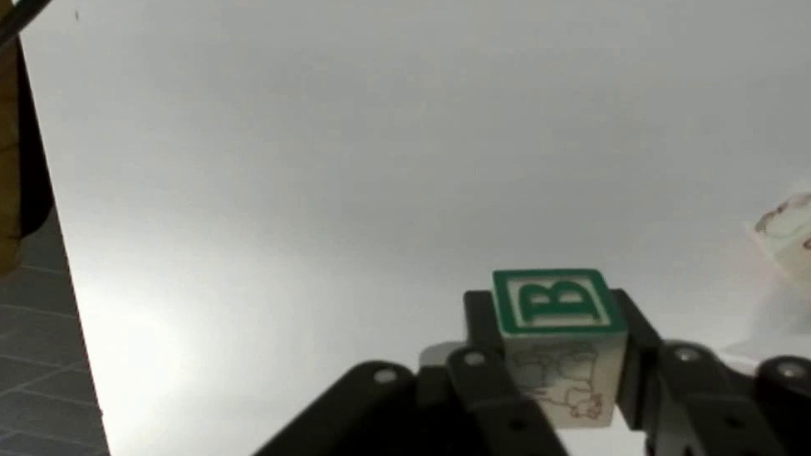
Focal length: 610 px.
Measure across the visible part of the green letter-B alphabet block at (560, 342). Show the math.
Real size ~ 4.2 cm
Endpoints: (560, 269), (562, 428)
Apparent size = sqrt((562 - 560)**2 + (428 - 269)**2) = 159 px
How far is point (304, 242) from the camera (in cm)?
29.0
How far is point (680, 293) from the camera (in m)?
0.265
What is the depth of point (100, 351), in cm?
34.9
